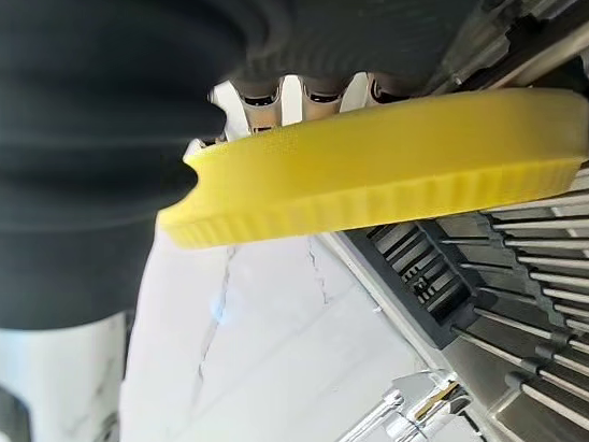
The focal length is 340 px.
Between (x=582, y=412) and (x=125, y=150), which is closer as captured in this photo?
(x=125, y=150)

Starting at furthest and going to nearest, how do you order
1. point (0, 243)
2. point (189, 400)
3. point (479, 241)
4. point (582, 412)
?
point (189, 400) → point (479, 241) → point (582, 412) → point (0, 243)

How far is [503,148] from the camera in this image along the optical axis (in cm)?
9.2

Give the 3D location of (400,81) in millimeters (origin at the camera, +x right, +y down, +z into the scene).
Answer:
(29, -38, 93)

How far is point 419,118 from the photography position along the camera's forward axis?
88 mm

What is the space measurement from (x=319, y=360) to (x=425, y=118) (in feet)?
1.713

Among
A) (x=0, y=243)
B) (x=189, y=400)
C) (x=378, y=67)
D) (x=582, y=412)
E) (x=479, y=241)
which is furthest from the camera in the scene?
(x=189, y=400)

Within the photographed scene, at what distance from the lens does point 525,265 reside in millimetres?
269

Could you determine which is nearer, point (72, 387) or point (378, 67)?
point (72, 387)

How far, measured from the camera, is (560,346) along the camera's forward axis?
257 mm

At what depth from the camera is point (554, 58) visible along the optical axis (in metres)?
0.129

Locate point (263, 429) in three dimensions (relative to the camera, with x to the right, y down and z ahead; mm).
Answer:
(-49, 332, 535)

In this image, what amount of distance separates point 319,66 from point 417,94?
42mm

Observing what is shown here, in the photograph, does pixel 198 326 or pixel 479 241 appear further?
pixel 198 326

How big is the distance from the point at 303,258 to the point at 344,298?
9.3cm

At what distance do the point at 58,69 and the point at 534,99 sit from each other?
0.111 meters

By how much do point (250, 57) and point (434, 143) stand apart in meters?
0.051

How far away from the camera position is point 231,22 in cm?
5.1

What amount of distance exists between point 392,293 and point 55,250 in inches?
14.24

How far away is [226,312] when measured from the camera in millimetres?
527

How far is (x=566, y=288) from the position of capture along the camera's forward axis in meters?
0.242

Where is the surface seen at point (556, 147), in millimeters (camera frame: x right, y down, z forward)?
(74, -21, 99)

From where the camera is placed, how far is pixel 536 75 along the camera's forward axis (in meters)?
0.130
